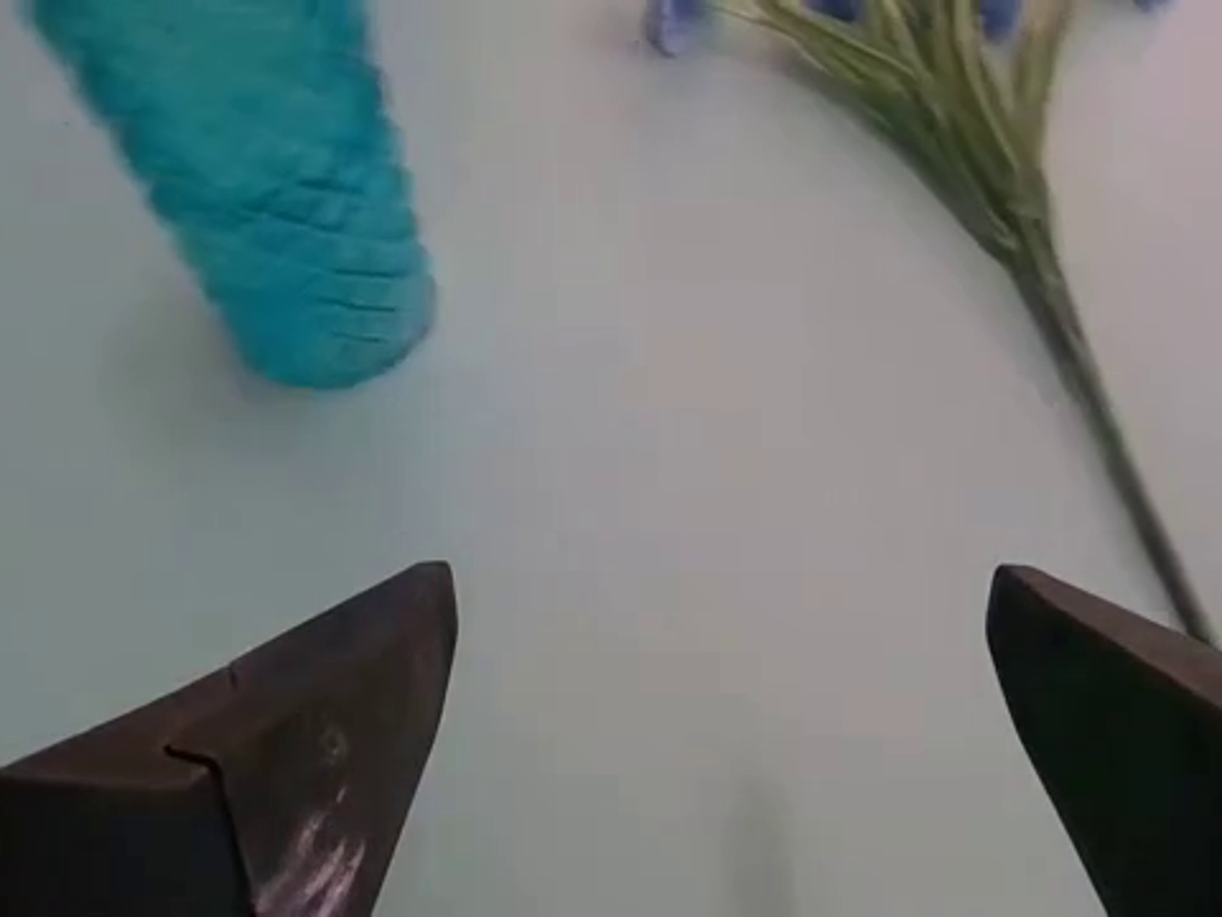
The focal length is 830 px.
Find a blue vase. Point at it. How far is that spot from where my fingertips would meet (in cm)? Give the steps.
Where the fingertips would meet: pixel (730, 602), depth ≈ 10.9 cm
Blue vase: pixel (227, 85), depth ≈ 13.7 cm
Ahead = object depth - fingertip depth = 13.7 - 10.9 = 2.8 cm
Right of the fingertips ≈ -8.2 cm
Down from the fingertips ≈ -8.2 cm
Distance = √(ahead² + right² + down²) = √(2.8² + (-8.2)² + (-8.2)²) = 11.9 cm
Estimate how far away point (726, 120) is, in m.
0.274
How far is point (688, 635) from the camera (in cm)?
19.3
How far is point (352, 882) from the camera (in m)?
0.079
